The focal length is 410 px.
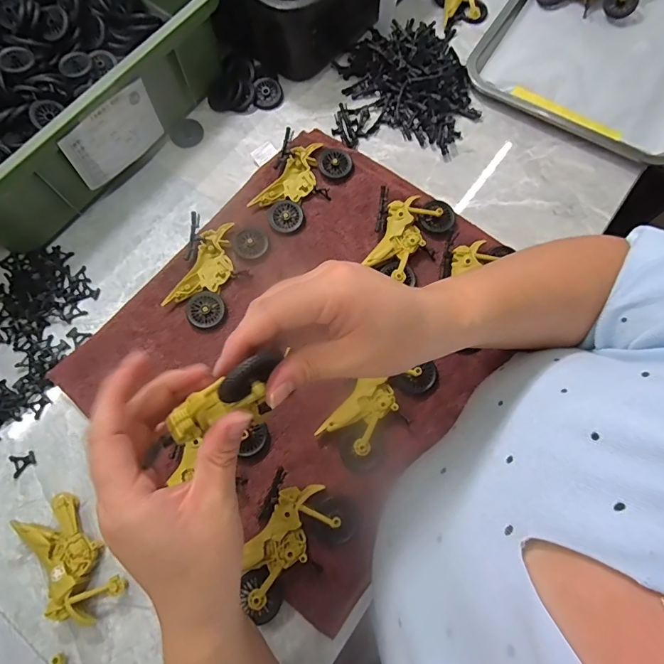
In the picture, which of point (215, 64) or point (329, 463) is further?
point (215, 64)

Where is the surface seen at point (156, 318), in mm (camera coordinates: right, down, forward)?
(-176, -13, 407)

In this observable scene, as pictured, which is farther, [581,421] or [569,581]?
[581,421]

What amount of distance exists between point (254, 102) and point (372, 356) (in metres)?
0.425

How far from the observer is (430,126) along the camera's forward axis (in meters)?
0.477

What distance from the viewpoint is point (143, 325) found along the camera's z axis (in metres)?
0.404

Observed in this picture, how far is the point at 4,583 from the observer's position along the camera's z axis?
0.344m

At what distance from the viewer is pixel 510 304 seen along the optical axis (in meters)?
0.263

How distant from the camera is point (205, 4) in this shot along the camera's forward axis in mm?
417

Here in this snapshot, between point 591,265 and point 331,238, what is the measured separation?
0.780ft

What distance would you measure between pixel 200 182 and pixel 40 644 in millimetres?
453

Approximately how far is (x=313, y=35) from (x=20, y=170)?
1.094 feet

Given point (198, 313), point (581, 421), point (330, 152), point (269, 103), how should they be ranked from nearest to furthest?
point (581, 421)
point (198, 313)
point (330, 152)
point (269, 103)

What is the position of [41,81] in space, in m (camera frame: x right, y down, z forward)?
(-0.316, -0.272, 0.443)

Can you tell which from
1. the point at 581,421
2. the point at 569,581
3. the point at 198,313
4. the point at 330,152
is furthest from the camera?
the point at 330,152

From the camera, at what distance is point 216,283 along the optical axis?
41.2 cm

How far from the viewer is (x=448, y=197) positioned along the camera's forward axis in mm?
450

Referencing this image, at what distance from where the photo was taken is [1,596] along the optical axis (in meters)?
0.341

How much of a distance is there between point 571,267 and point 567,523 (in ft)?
0.572

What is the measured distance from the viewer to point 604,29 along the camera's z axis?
52.2 cm

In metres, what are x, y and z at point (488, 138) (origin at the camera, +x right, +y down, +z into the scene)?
(0.183, -0.227, 0.478)

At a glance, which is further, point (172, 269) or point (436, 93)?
point (436, 93)

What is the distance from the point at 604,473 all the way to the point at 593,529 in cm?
2.8
